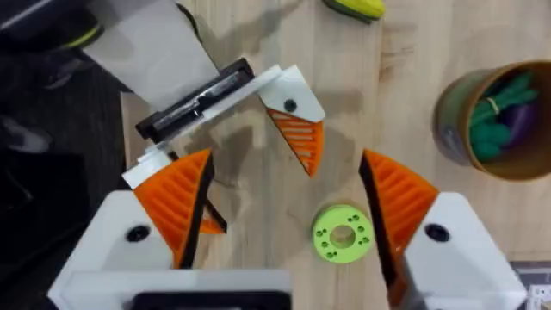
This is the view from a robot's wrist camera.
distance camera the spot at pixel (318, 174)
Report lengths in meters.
approx. 0.462 m
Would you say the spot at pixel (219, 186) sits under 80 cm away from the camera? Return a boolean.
true
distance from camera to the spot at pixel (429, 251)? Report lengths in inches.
approx. 4.3 in
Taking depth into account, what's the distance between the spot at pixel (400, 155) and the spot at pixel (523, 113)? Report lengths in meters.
approx. 0.156 m
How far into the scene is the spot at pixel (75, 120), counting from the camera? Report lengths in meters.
approx. 1.308 m
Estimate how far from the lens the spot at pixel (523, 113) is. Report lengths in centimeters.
approx. 39.9 cm
